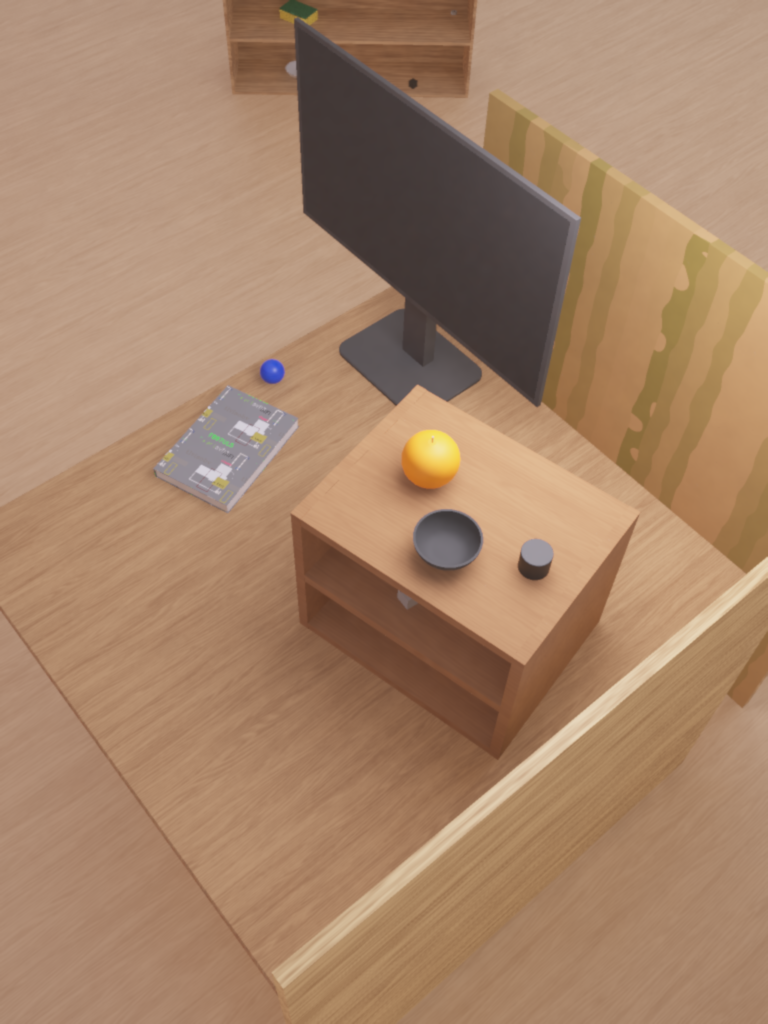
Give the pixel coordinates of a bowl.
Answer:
(447, 539)

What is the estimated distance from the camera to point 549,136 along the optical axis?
5.849ft

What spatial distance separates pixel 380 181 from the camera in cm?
165.3

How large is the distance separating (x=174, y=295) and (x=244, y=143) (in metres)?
0.68

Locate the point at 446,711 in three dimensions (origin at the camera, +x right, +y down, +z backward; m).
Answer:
(0.087, 0.277, -1.495)

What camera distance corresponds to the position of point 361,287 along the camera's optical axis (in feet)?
9.58

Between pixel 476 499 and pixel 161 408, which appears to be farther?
pixel 161 408

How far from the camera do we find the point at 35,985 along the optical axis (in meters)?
1.89

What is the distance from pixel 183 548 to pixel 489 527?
21.25 inches

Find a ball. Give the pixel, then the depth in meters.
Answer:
(272, 371), 1.826 meters

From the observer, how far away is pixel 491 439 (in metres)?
1.44

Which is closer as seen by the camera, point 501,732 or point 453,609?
point 453,609

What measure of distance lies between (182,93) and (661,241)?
2207 millimetres

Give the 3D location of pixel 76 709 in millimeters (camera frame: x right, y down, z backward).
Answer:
(-429, 276, -1501)

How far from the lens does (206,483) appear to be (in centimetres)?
170.5

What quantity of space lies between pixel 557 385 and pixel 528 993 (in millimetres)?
1130

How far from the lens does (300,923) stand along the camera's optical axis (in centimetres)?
134.2

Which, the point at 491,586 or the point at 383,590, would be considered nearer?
the point at 491,586

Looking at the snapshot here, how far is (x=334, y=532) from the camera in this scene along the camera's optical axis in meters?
1.34
